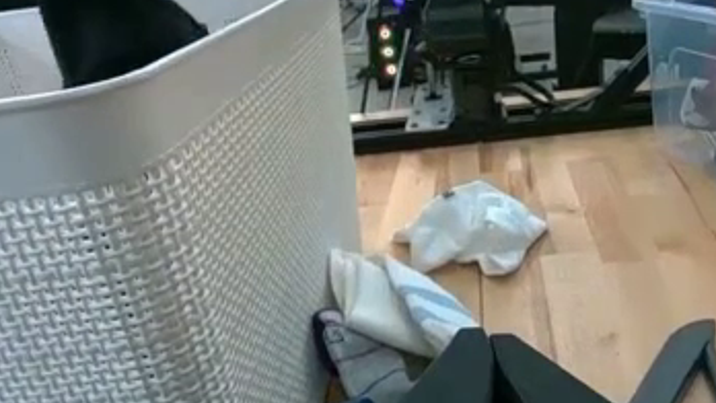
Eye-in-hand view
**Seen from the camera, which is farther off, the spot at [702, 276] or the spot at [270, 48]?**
The spot at [702, 276], I'd say.

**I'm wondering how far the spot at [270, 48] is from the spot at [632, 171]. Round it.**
0.40 m

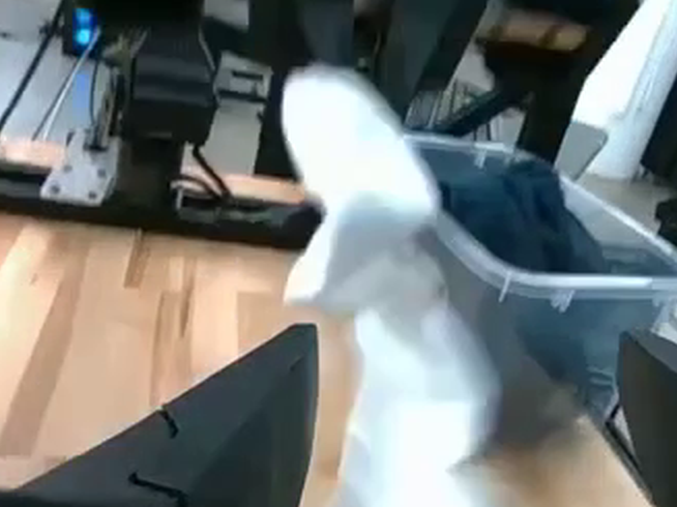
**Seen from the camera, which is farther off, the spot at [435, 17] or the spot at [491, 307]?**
The spot at [491, 307], I'd say.

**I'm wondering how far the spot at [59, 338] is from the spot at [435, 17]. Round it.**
0.37 m

